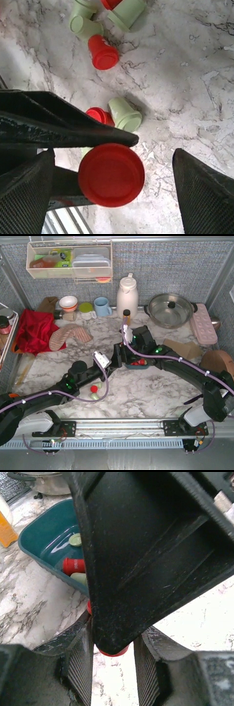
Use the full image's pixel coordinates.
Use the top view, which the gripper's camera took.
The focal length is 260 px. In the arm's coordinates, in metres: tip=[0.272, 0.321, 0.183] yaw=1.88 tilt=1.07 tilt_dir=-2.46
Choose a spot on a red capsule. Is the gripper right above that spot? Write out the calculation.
Red capsule: pixel (111, 174)
Going straight down, the gripper lands at: (107, 157)
Gap right in the picture ≈ 0.008 m
Gap up in the picture ≈ -0.009 m
Picture right, in the arm's axes = (cos(yaw), sin(yaw)) = (cos(1.88), sin(1.88)) = (-0.304, 0.953)
Picture up, in the arm's axes = (-sin(yaw), cos(yaw)) = (-0.953, -0.304)
Move = gap right × picture right + gap up × picture up = 0.008 × (-0.304, 0.953) + (-0.009) × (-0.953, -0.304) = (0.006, 0.010) m
Goal = tip + move = (0.272, 0.321) + (0.006, 0.010) = (0.278, 0.331) m
Distance to move = √(0.006² + 0.010²) = 0.012 m
Lined up (within 0.02 m)? 0.012 < 0.02, so yes
